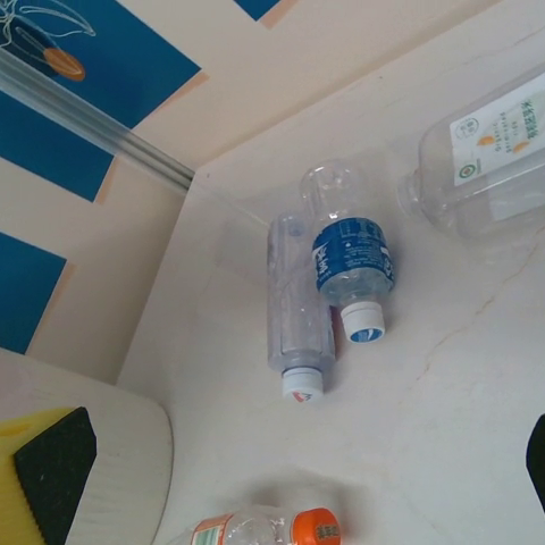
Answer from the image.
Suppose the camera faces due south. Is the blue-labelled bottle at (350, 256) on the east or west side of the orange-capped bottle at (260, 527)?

West

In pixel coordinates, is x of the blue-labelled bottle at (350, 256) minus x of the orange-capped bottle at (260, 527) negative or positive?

Positive

